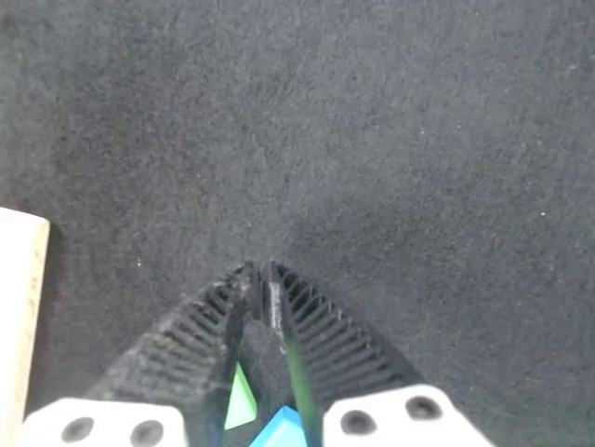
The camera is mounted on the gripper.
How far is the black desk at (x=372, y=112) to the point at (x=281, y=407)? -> 10.7 cm
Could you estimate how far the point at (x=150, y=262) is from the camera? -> 14.1 cm
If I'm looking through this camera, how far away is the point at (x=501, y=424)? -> 15.7 cm
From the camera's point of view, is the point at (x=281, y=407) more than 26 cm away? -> nope
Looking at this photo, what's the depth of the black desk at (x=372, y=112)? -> 13.4 cm
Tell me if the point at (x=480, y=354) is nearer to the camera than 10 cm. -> nope
